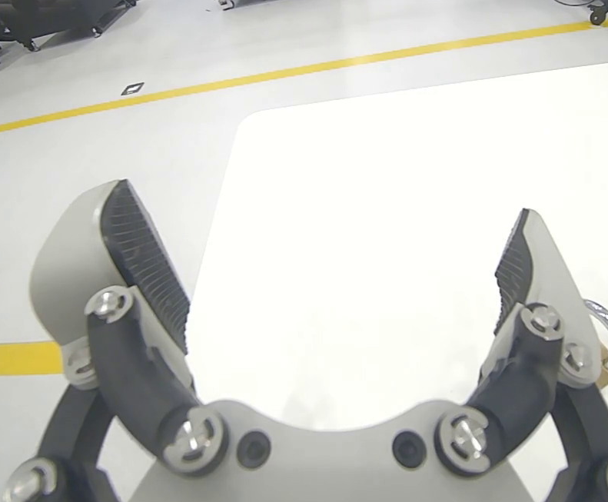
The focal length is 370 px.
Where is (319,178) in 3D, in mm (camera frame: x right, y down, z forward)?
(16, -75, 378)

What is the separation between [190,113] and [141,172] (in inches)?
17.00

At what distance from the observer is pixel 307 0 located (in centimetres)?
244.7

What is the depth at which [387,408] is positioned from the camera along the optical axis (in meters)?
0.246

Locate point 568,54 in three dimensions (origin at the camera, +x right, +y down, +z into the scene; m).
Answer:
(1.201, -0.882, 1.428)

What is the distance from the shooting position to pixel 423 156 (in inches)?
14.22

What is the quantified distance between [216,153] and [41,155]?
41.18 inches

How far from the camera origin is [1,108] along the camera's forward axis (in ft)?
8.119

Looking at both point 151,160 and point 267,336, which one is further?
point 151,160

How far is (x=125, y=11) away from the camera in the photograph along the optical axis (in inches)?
128.51

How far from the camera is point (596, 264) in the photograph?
0.256 meters

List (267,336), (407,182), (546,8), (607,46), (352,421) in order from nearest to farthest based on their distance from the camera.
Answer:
(352,421), (267,336), (407,182), (607,46), (546,8)

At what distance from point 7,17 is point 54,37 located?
39.9 centimetres

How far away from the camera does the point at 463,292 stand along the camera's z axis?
0.273 m

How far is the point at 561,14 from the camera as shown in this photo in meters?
1.620

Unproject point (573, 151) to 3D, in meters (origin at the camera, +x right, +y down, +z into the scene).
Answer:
(0.260, -0.093, 0.317)

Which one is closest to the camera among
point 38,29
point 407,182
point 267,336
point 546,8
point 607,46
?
point 267,336

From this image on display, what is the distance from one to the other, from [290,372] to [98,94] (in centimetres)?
257.5

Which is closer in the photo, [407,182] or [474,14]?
[407,182]

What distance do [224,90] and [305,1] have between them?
115.2 cm

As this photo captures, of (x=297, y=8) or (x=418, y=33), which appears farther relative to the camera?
(x=297, y=8)

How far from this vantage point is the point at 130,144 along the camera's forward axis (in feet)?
5.947
